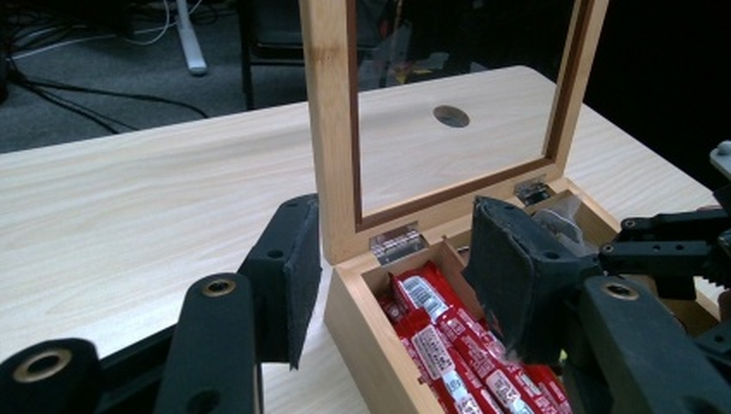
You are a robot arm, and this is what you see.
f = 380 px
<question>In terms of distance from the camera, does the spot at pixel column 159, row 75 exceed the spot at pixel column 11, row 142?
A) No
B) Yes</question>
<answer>B</answer>
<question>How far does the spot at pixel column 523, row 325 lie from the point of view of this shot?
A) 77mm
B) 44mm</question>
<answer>A</answer>
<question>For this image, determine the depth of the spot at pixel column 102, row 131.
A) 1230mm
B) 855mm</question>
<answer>A</answer>
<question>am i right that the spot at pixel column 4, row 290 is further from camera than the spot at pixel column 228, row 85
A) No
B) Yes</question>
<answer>A</answer>
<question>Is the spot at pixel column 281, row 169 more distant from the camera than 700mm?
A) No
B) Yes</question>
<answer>A</answer>
